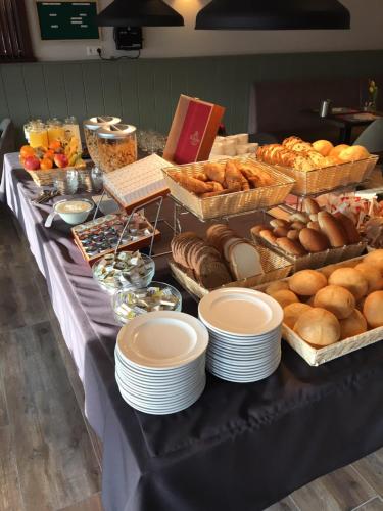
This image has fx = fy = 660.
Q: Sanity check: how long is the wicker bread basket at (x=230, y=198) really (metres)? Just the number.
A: 0.35
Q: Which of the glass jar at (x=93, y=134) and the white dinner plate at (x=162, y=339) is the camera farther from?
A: glass jar
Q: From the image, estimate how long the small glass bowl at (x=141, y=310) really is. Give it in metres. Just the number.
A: 0.18
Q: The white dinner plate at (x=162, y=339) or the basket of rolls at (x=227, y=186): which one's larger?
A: basket of rolls
